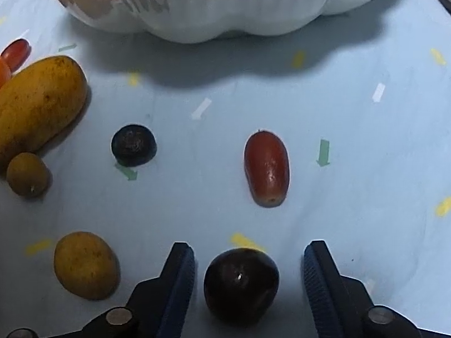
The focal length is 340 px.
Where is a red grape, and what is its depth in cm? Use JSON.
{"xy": [267, 167], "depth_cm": 14.1}
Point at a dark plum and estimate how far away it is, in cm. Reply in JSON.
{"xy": [241, 284], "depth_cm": 10.8}
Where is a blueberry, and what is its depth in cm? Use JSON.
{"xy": [133, 144], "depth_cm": 15.2}
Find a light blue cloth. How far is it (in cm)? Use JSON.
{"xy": [410, 167], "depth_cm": 15.2}
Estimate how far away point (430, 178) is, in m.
0.148
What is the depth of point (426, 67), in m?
0.186
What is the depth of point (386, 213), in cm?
14.0
